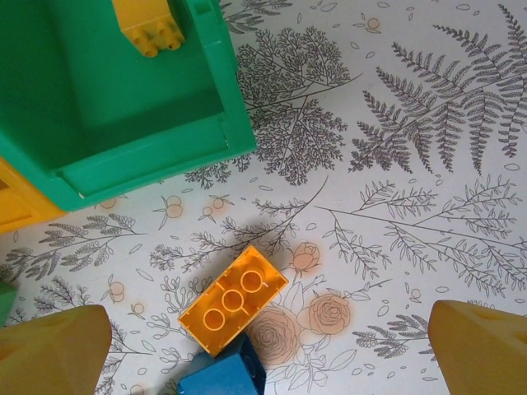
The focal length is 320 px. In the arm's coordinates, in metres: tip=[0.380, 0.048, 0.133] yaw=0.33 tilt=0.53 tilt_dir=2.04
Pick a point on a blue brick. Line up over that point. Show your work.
Blue brick: pixel (222, 374)
Going straight down, the gripper lands at: (281, 271)
Error right in the image ~ -0.034 m
Error up in the image ~ -0.055 m
Image right, in the arm's axes = (cos(yaw), sin(yaw)) = (cos(0.33), sin(0.33)) = (0.946, 0.324)
Image up, in the arm's axes = (-sin(yaw), cos(yaw)) = (-0.324, 0.946)
Move = error right * image right + error up * image up = -0.034 * (0.946, 0.324) + (-0.055) * (-0.324, 0.946) = (-0.014, -0.063) m
Target = tip + move = (0.380, 0.048) + (-0.014, -0.063) = (0.366, -0.015) m
Distance to move = sqrt((-0.014)**2 + (-0.063)**2) = 0.065 m
Lined up before the move (within 0.02 m)? 0.065 >= 0.02, so no
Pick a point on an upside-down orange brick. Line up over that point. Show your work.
Upside-down orange brick: pixel (233, 299)
Going straight down, the gripper lands at: (281, 271)
Error right in the image ~ -0.030 m
Error up in the image ~ -0.016 m
Image right, in the arm's axes = (cos(yaw), sin(yaw)) = (cos(0.33), sin(0.33)) = (0.946, 0.324)
Image up, in the arm's axes = (-sin(yaw), cos(yaw)) = (-0.324, 0.946)
Move = error right * image right + error up * image up = -0.030 * (0.946, 0.324) + (-0.016) * (-0.324, 0.946) = (-0.023, -0.025) m
Target = tip + move = (0.380, 0.048) + (-0.023, -0.025) = (0.357, 0.023) m
Distance to move = sqrt((-0.023)**2 + (-0.025)**2) = 0.034 m
Lined up before the move (within 0.02 m)? 0.034 >= 0.02, so no
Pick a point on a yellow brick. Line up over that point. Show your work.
Yellow brick: pixel (148, 25)
Going straight down, the gripper lands at: (281, 271)
Error right in the image ~ -0.075 m
Error up in the image ~ 0.147 m
Image right, in the arm's axes = (cos(yaw), sin(yaw)) = (cos(0.33), sin(0.33)) = (0.946, 0.324)
Image up, in the arm's axes = (-sin(yaw), cos(yaw)) = (-0.324, 0.946)
Move = error right * image right + error up * image up = -0.075 * (0.946, 0.324) + 0.147 * (-0.324, 0.946) = (-0.119, 0.115) m
Target = tip + move = (0.380, 0.048) + (-0.119, 0.115) = (0.261, 0.163) m
Distance to move = sqrt((-0.119)**2 + 0.115**2) = 0.165 m
Lined up before the move (within 0.02 m)? 0.165 >= 0.02, so no
